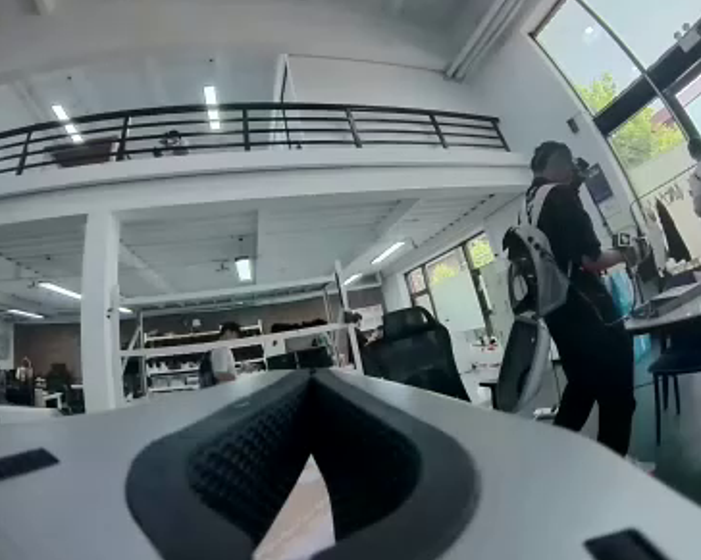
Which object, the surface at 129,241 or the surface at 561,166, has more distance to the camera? The more distant is the surface at 129,241.
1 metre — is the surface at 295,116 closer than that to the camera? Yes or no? no
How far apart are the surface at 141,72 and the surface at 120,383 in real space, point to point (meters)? About 4.85 metres, straight-line.
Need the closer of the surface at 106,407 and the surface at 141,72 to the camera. Pretty sure it's the surface at 106,407.
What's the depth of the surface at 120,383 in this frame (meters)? I'd say 1.89 metres.
